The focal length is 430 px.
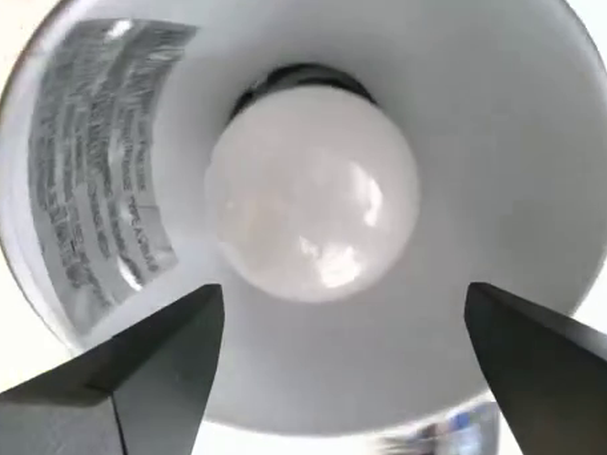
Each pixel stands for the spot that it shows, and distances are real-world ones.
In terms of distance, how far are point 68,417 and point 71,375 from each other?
0.015 m

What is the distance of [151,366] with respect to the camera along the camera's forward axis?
0.223 ft

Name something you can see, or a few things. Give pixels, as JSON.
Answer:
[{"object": "white frosted lightbulb", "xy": [310, 201]}]

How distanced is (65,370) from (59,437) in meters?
0.018

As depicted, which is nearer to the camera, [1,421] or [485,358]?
[1,421]

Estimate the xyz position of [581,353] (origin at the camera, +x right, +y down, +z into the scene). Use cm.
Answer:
(4.4, 2.0, 6.8)

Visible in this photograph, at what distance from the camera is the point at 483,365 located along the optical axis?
96 mm

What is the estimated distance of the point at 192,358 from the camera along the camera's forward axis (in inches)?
3.34

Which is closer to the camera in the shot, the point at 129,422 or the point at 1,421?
the point at 1,421

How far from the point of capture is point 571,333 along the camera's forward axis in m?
0.075

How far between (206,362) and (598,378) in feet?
0.237

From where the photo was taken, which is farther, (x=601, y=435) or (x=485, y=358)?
(x=485, y=358)

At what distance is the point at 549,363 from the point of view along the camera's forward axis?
0.075m

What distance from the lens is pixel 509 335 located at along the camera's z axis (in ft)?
0.284

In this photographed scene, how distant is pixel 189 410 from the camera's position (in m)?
0.085

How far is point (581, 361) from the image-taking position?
2.66 inches

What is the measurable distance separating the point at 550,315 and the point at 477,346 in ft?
0.070

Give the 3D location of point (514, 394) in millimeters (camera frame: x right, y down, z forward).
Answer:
(42, 33, 85)
